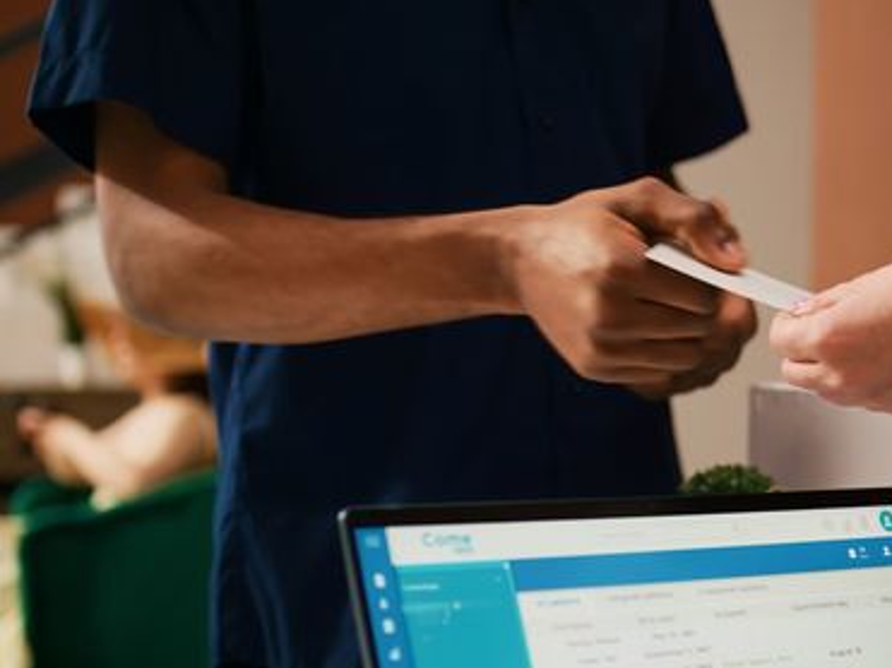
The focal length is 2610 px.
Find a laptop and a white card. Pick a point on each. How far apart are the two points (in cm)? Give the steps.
Laptop: at (647, 585), depth ≈ 144.3 cm
White card: at (732, 282), depth ≈ 154.5 cm
Offset across the image ≈ 17.7 cm
Depth offset = 154.5 − 144.3 = 10.2 cm
Total distance = √(offset across the image² + depth offset²) = √(17.7² + 10.2²) = 20.4 cm
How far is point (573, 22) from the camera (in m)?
1.89
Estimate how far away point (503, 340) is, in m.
1.81
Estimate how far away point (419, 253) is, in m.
1.67
